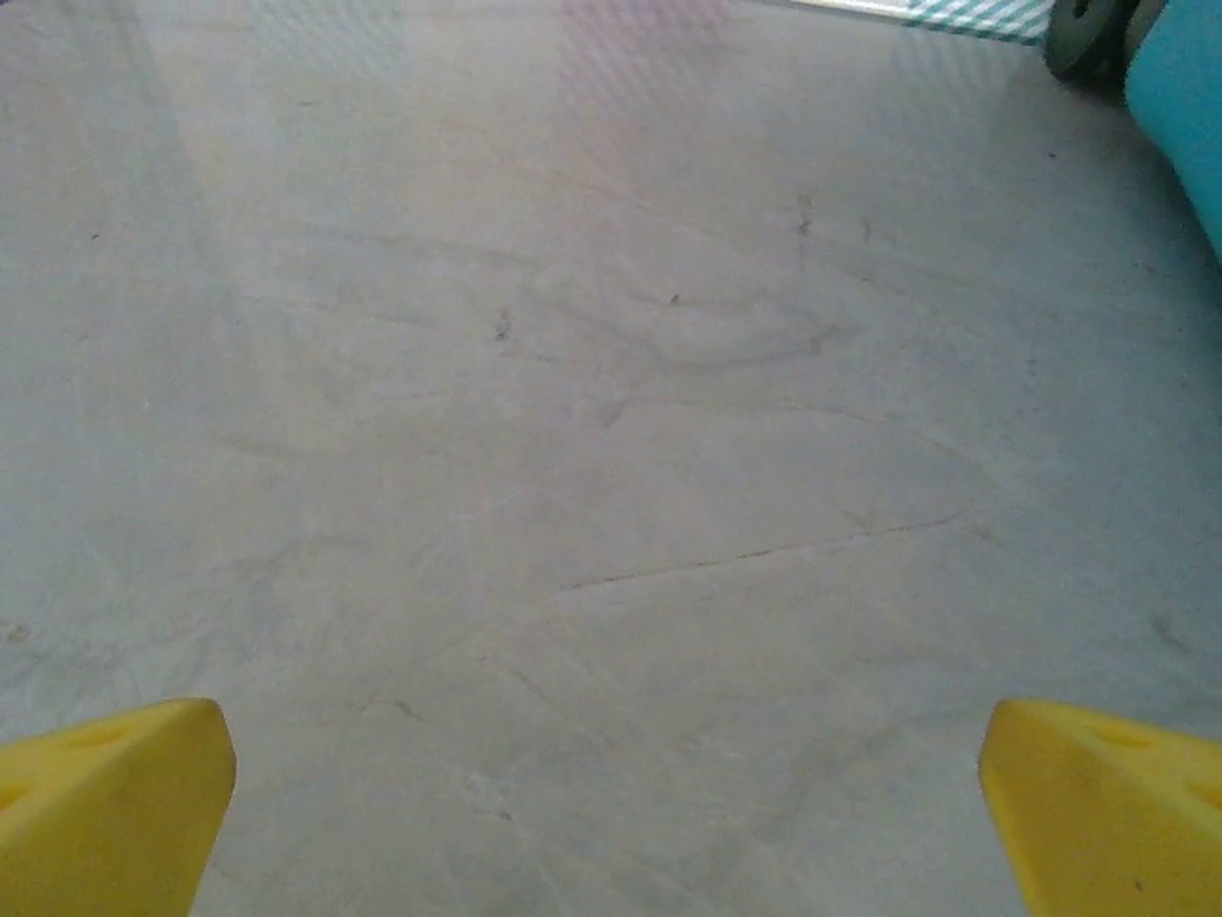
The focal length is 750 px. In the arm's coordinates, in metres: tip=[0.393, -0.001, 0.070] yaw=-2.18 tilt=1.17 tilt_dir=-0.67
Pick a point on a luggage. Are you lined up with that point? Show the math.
Luggage: pixel (1188, 106)
Spot straight below the gripper: (569, 848)
Gap right in the image ≈ 0.201 m
Gap up in the image ≈ 0.221 m
Image right, in the arm's axes = (cos(yaw), sin(yaw)) = (cos(-2.18), sin(-2.18)) = (-0.572, -0.820)
Image up, in the arm's axes = (-sin(yaw), cos(yaw)) = (0.820, -0.572)
Move = gap right × image right + gap up × image up = 0.201 × (-0.572, -0.820) + 0.221 × (0.820, -0.572) = (0.066, -0.291) m
New position = tip + move = (0.393, -0.001) + (0.066, -0.291) = (0.459, -0.292) m
Length of the move = √(0.066² + (-0.291)²) = 0.298 m
Lined up (within 0.02 m)? 0.298 ≥ 0.02, so no
